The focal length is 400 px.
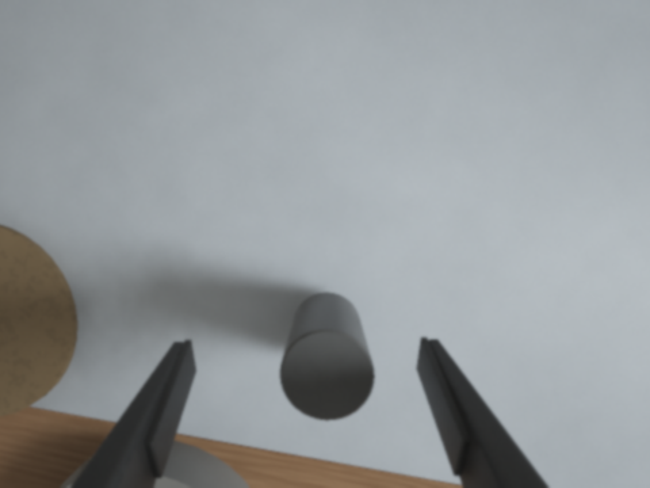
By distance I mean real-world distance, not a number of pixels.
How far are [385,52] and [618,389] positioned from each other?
180 millimetres

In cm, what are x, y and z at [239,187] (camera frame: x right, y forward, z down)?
(-3.9, 17.8, -2.5)

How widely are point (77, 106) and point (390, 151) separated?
0.463 ft

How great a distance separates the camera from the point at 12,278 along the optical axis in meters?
0.177

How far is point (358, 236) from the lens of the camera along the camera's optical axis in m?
0.180

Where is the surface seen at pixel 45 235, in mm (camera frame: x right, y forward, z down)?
(-131, 180, -4)

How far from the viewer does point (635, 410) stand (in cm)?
18.7

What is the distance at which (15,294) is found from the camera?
7.02 inches

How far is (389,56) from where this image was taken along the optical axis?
0.564 ft

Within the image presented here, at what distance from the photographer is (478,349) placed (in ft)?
0.606

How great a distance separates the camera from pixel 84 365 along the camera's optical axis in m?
0.186

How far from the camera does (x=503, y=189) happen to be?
0.178 m

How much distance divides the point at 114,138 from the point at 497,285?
0.183 meters
